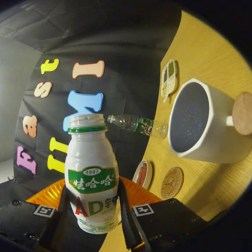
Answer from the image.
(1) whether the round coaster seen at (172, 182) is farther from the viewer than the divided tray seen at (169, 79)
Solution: No.
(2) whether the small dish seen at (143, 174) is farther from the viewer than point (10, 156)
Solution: No.
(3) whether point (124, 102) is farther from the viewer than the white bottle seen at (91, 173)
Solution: Yes.
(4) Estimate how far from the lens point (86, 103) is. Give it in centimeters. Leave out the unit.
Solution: 80.4
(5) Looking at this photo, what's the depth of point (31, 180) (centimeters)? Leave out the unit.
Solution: 77.2
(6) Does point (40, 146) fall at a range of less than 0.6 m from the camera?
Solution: No.
